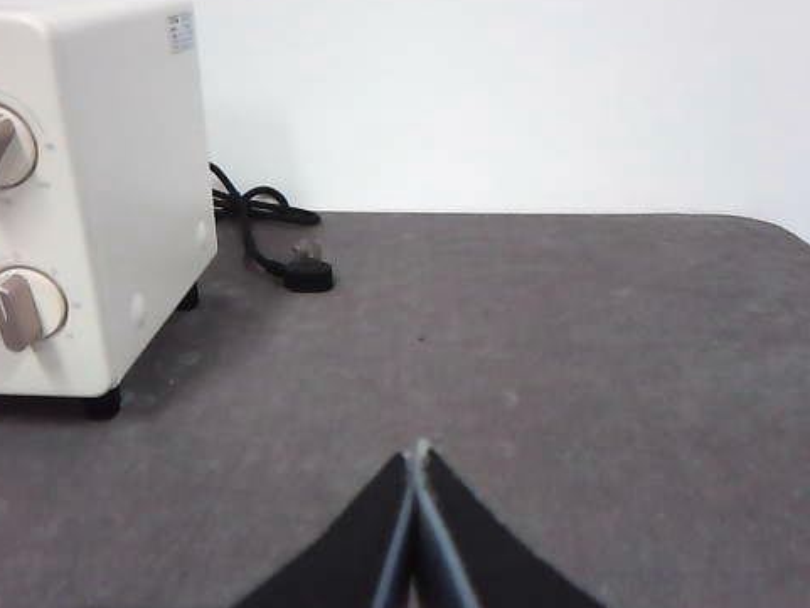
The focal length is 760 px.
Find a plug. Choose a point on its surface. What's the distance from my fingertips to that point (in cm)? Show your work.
Where the fingertips would meet: pixel (420, 469), depth ~ 13.4 cm
Plug: pixel (309, 275), depth ~ 57.3 cm
Forward = object depth - fingertip depth = 57.3 - 13.4 = 43.9 cm
Right of the fingertips ~ -8.5 cm
Down from the fingertips ~ -6.2 cm
Straight-line distance = sqrt(forward**2 + right**2 + down**2) = sqrt(43.9**2 + (-8.5)**2 + (-6.2)**2) = 45.1 cm
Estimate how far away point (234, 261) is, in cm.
62.5
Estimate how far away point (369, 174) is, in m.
0.75
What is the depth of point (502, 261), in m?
0.65
